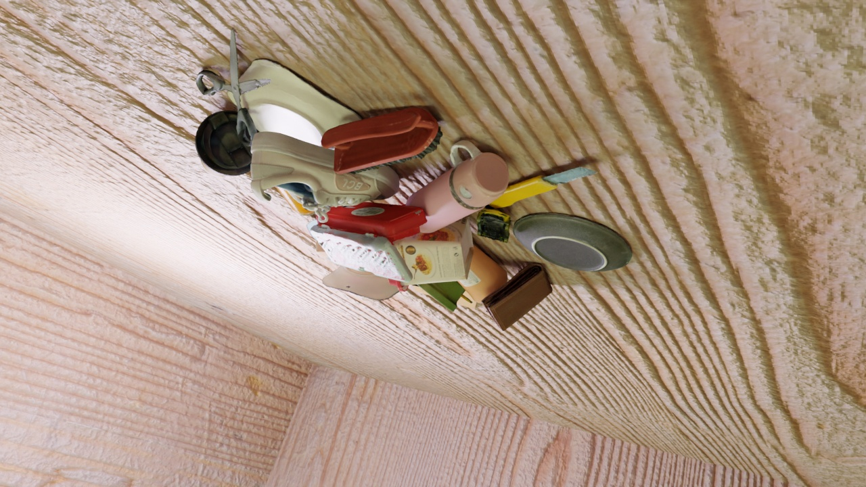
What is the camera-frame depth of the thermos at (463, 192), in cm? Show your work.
Edge pixels: (492, 152), (424, 233)
Physical size across the view ~ 14.1 cm
Size in the image = sqrt((492 - 424)**2 + (233 - 152)**2) = 106 px
Focal length ~ 620 px
Depth = focal length * physical size / size in the image = 620 * 14.1 / 106 = 82.5 cm
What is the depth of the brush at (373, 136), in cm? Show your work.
Edge pixels: (322, 146), (435, 118)
Physical size across the view ~ 13.8 cm
Size in the image = sqrt((435 - 322)**2 + (146 - 118)**2) = 116 px
Depth = focal length * physical size / size in the image = 620 * 13.8 / 116 = 73.8 cm
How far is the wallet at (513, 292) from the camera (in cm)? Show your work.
Edge pixels: (491, 316), (546, 272)
Physical size across the view ~ 12.4 cm
Size in the image = sqrt((546 - 491)**2 + (316 - 272)**2) = 70 px
Depth = focal length * physical size / size in the image = 620 * 12.4 / 70 = 109.8 cm
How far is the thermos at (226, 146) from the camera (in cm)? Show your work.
Edge pixels: (224, 110), (224, 174)
Physical size across the view ~ 9.5 cm
Size in the image = 174 - 110 = 64 px
Depth = focal length * physical size / size in the image = 620 * 9.5 / 64 = 92.0 cm
